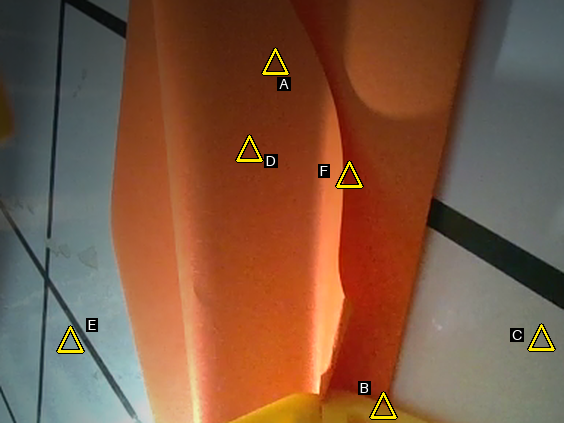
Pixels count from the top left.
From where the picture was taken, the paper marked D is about 96 millimetres away.
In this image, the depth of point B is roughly 82 millimetres.
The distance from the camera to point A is 90 millimetres.
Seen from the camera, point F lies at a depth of 85 millimetres.
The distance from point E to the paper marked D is 136 millimetres.
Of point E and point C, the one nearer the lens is point C.
